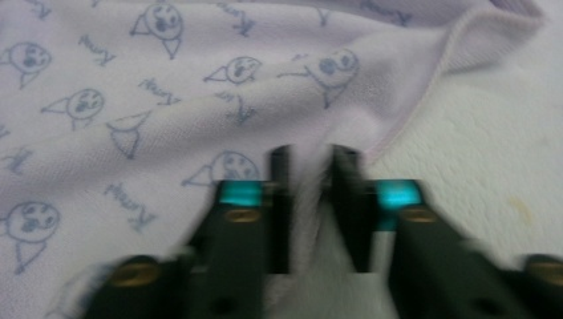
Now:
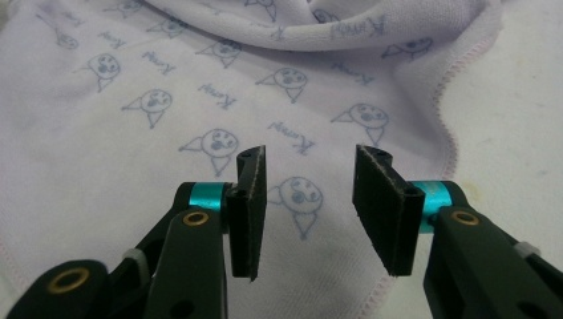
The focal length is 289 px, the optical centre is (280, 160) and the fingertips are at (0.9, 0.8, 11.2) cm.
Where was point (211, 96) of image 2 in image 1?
[152, 94]
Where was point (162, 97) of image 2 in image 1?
[93, 99]
